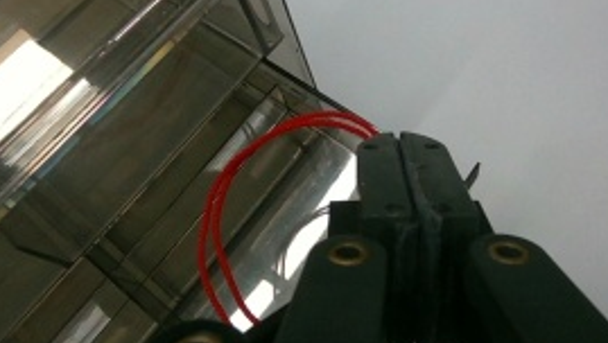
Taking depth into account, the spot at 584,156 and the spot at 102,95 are 17 cm apart.
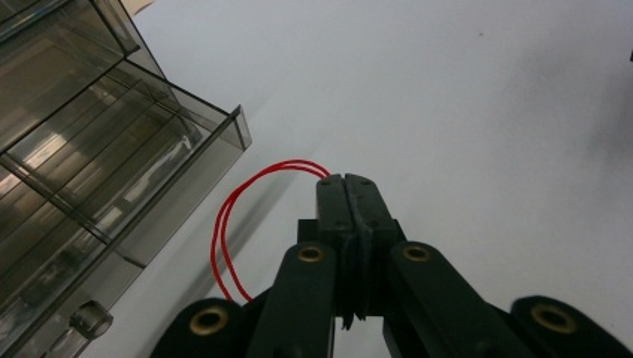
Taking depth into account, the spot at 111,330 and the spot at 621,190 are 30 cm apart.
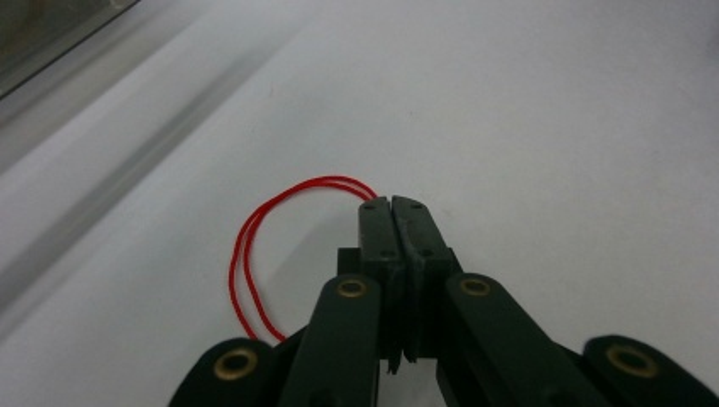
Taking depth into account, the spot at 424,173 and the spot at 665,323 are 8 cm apart.
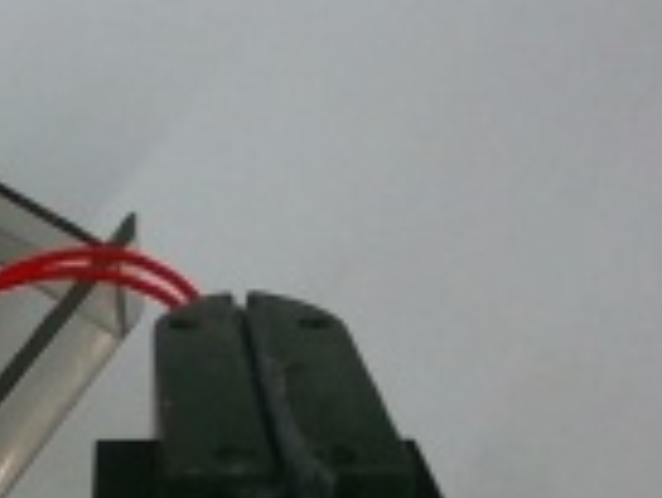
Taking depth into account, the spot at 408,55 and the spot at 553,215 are 6 cm apart.
